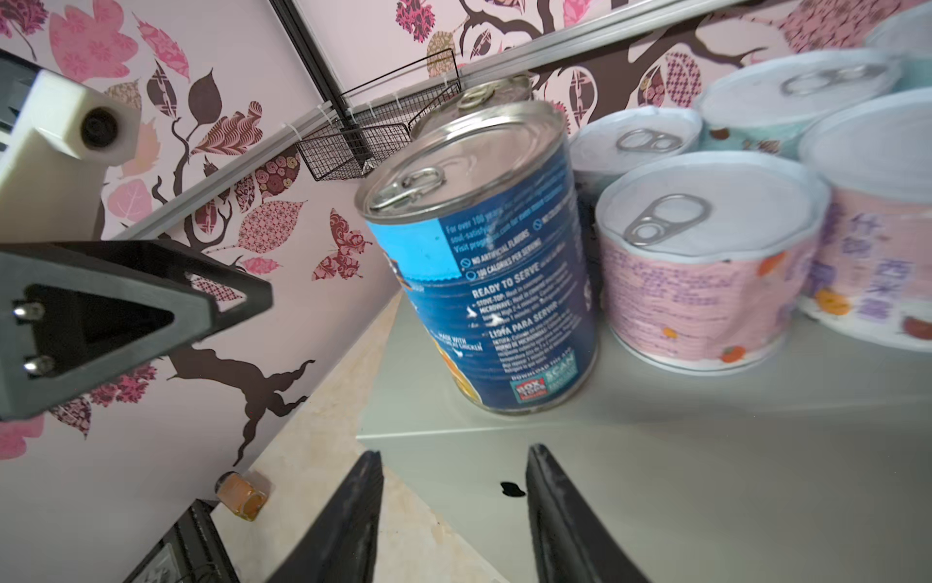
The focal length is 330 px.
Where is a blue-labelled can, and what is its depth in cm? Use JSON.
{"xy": [467, 205], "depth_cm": 10.0}
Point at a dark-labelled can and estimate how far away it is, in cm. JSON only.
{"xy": [509, 90], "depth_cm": 18.6}
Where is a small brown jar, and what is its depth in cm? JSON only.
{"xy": [234, 490], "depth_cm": 58.9}
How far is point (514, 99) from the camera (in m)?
0.17
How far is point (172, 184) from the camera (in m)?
0.58
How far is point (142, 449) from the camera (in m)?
0.60
